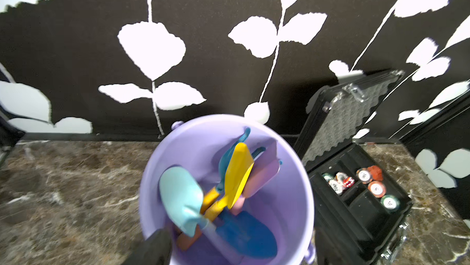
Q1. A vertical partition drawn in the image halfway between the teal scoop at (180,196) and the purple spade at (264,171) splits the picture in two. Which part holds the teal scoop at (180,196): right or left?
(a) right
(b) left
A1. (b) left

Q2. Turn the picture a quarter turn counterclockwise: would the purple spade at (264,171) be above or below the teal scoop at (180,196)?
(a) above
(b) below
A2. (a) above

